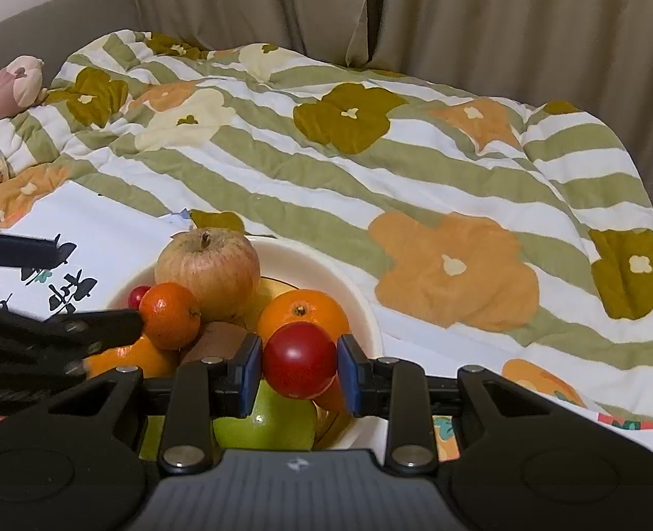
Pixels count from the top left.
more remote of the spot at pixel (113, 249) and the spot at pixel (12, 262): the spot at pixel (113, 249)
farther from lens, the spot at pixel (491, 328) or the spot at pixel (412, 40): the spot at pixel (412, 40)
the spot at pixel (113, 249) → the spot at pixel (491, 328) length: 18.6 inches
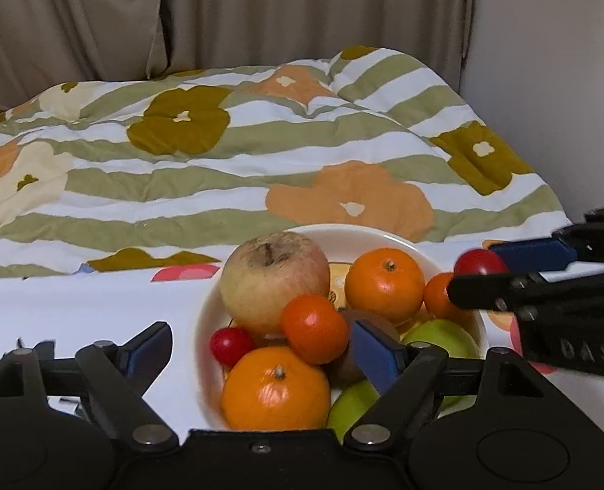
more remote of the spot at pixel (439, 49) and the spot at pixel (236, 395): the spot at pixel (439, 49)
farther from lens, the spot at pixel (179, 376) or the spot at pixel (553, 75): the spot at pixel (553, 75)
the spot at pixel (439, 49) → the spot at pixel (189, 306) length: 51.7 inches
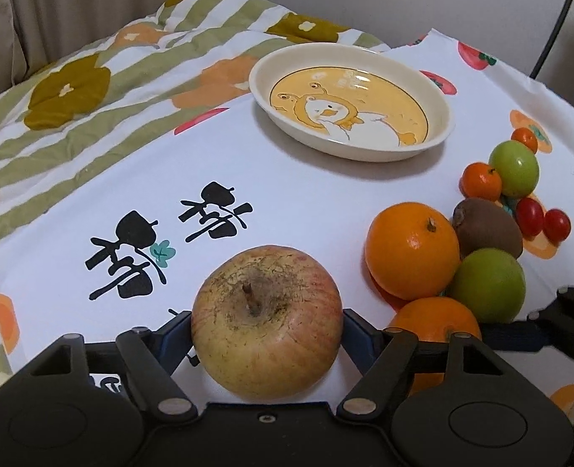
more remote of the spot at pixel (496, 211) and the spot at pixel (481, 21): the spot at pixel (481, 21)
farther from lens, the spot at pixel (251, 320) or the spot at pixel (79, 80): the spot at pixel (79, 80)
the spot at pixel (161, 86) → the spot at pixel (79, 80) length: 9.6 inches
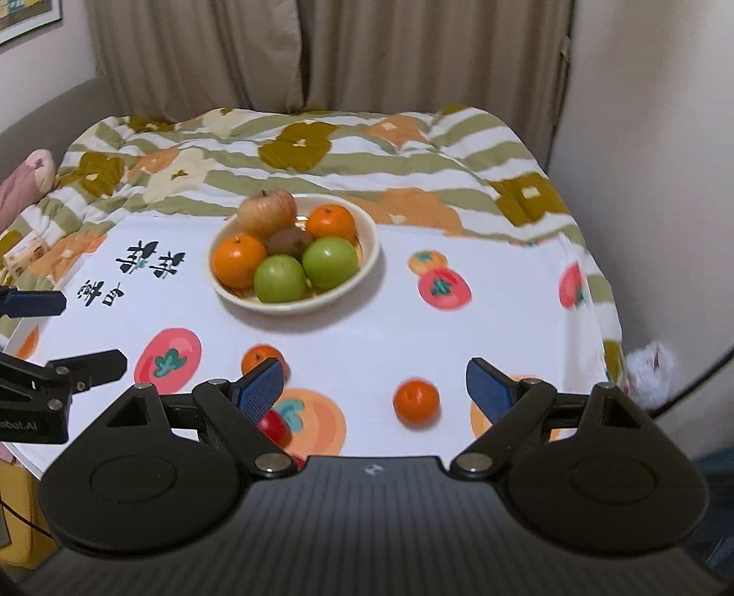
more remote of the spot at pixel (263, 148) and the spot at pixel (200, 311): the spot at pixel (263, 148)
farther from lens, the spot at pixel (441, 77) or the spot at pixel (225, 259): the spot at pixel (441, 77)
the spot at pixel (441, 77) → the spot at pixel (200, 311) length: 50.5 inches
